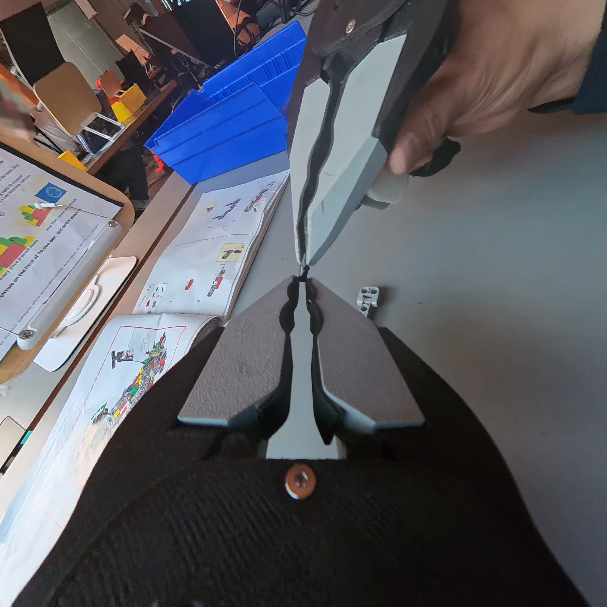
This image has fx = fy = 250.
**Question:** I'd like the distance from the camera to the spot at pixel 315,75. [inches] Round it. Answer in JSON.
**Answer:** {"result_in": 6}

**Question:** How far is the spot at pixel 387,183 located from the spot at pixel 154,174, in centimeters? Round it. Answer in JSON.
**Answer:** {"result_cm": 321}

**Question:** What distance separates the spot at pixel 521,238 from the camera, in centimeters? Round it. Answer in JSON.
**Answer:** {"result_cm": 18}

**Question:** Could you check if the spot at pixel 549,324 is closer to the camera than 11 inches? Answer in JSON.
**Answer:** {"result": true}

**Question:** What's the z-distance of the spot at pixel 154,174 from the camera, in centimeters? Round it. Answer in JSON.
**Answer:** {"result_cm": 263}

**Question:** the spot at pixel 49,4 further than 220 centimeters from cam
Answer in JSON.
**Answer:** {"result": true}

